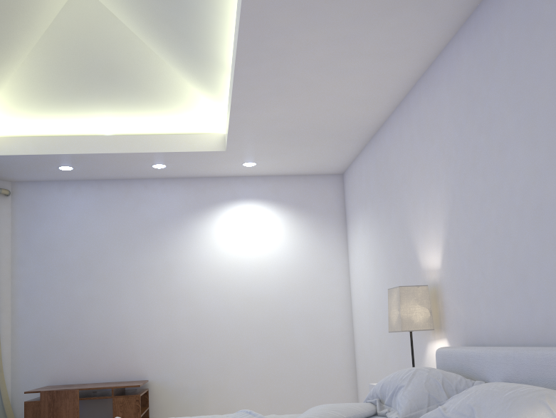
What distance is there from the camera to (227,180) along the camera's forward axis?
243 inches

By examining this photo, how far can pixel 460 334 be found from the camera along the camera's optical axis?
350 centimetres

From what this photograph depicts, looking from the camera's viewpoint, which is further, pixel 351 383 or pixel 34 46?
pixel 351 383

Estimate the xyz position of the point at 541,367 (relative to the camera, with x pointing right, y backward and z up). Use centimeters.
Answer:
(99, -234, -59)

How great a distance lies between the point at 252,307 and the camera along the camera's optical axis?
5.94 metres

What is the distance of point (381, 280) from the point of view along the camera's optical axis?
5017mm

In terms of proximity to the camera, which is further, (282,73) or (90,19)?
(90,19)

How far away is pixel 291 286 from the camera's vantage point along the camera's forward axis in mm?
6027

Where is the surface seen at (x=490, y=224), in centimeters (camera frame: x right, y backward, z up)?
(105, -313, -8)

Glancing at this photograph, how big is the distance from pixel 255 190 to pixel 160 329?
1616mm

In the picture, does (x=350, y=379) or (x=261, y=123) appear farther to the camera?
(x=350, y=379)

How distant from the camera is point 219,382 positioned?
576 cm

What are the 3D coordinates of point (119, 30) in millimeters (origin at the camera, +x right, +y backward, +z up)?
(-1164, -4750, 1306)

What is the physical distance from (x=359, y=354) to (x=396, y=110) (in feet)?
7.75

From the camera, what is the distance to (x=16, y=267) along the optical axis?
577cm

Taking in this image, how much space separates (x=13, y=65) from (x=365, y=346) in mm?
3670

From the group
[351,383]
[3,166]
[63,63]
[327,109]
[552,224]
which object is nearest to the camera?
[552,224]

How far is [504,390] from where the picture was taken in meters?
2.11

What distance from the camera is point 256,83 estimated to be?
4035mm

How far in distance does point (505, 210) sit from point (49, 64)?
3.57 metres

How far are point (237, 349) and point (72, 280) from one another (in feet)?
5.44

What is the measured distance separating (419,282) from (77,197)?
11.2ft

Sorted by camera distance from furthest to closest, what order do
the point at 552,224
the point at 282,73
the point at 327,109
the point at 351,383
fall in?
the point at 351,383 > the point at 327,109 > the point at 282,73 > the point at 552,224
